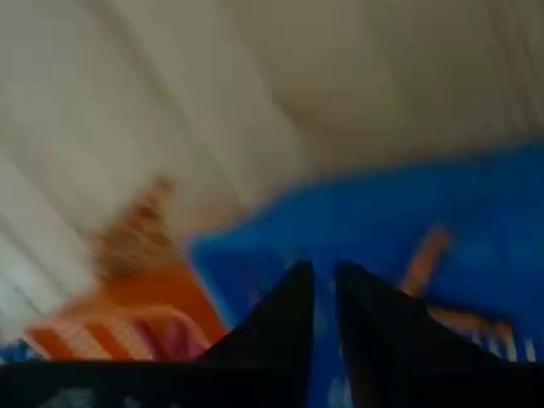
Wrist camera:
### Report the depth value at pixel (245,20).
15.4 cm

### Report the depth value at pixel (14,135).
24.9 cm

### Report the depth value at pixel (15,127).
24.4 cm

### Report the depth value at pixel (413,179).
15.5 cm

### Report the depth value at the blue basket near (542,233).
14.7 cm

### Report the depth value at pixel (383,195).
15.7 cm

